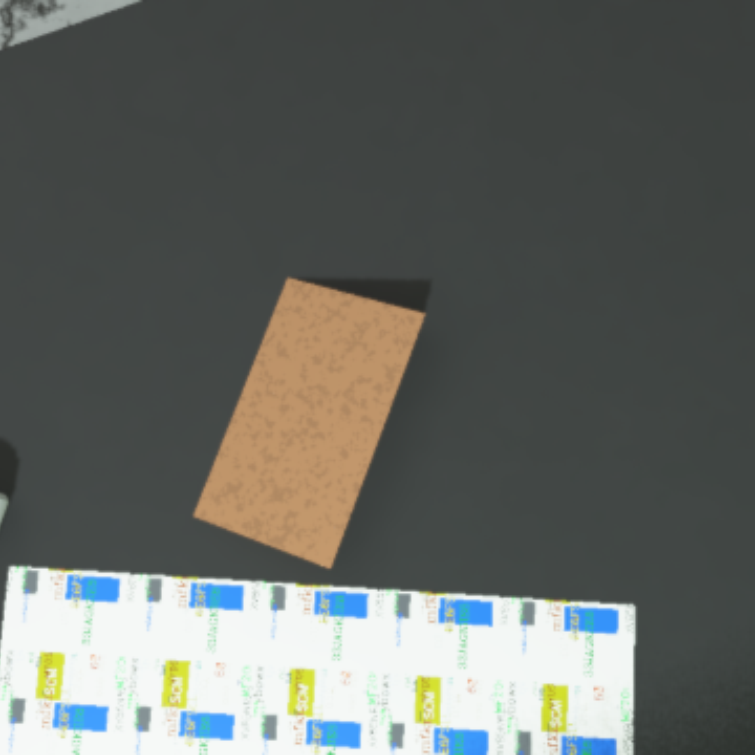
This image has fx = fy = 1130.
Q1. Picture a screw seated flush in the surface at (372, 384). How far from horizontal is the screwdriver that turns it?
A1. 69°.

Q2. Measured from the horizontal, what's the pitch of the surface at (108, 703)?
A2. 0°.

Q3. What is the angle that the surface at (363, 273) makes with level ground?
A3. 0°.

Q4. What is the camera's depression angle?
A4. 80°.

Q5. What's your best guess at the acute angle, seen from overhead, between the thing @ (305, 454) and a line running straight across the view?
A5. 70°.

